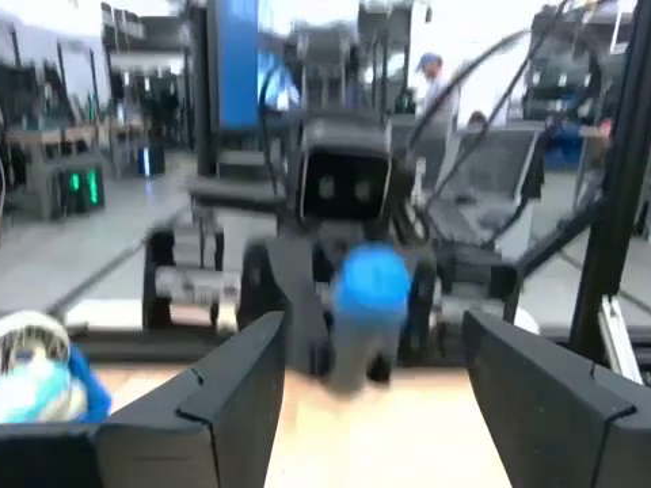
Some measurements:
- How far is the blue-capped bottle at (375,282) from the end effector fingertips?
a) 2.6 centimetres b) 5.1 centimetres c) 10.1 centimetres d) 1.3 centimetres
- d
